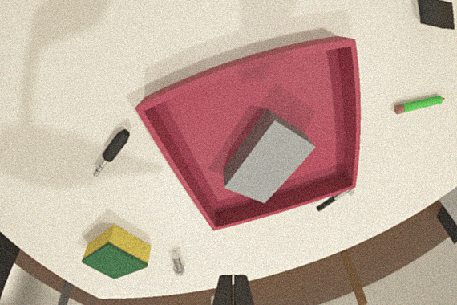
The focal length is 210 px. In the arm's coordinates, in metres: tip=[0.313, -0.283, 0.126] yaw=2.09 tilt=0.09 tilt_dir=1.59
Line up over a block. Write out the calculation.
Block: pixel (266, 157)
Where the gripper would land: (224, 175)
Error right in the picture ≈ 0.032 m
Error up in the picture ≈ 0.034 m
Picture right, in the arm's axes = (cos(yaw), sin(yaw)) = (cos(2.09), sin(2.09)) = (-0.496, 0.868)
Picture up, in the arm's axes = (-sin(yaw), cos(yaw)) = (-0.868, -0.496)
Move = error right * picture right + error up * picture up = 0.032 * (-0.496, 0.868) + 0.034 * (-0.868, -0.496) = (-0.045, 0.011) m
Goal = tip + move = (0.313, -0.283) + (-0.045, 0.011) = (0.268, -0.272) m
Distance to move = sqrt((-0.045)^2 + 0.011^2) = 0.046 m
Lined up already (within 0.02 m)? 0.046 >= 0.02, so no
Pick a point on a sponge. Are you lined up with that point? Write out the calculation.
Sponge: pixel (116, 253)
Where the gripper would land: (224, 175)
Error right in the picture ≈ -0.138 m
Error up in the picture ≈ -0.088 m
Picture right, in the arm's axes = (cos(yaw), sin(yaw)) = (cos(2.09), sin(2.09)) = (-0.496, 0.868)
Picture up, in the arm's axes = (-sin(yaw), cos(yaw)) = (-0.868, -0.496)
Move = error right * picture right + error up * picture up = -0.138 * (-0.496, 0.868) + (-0.088) * (-0.868, -0.496) = (0.145, -0.076) m
Goal = tip + move = (0.313, -0.283) + (0.145, -0.076) = (0.458, -0.359) m
Distance to move = sqrt(0.145^2 + (-0.076)^2) = 0.164 m
Lined up (within 0.02 m)? 0.164 >= 0.02, so no
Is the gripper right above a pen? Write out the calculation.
Pen: pixel (418, 104)
Where the gripper would land: (224, 175)
Error right in the picture ≈ 0.203 m
Error up in the picture ≈ 0.085 m
Picture right, in the arm's axes = (cos(yaw), sin(yaw)) = (cos(2.09), sin(2.09)) = (-0.496, 0.868)
Picture up, in the arm's axes = (-sin(yaw), cos(yaw)) = (-0.868, -0.496)
Move = error right * picture right + error up * picture up = 0.203 * (-0.496, 0.868) + 0.085 * (-0.868, -0.496) = (-0.174, 0.134) m
Goal = tip + move = (0.313, -0.283) + (-0.174, 0.134) = (0.139, -0.149) m
Distance to move = sqrt((-0.174)^2 + 0.134^2) = 0.220 m
Lined up (within 0.02 m)? 0.220 >= 0.02, so no
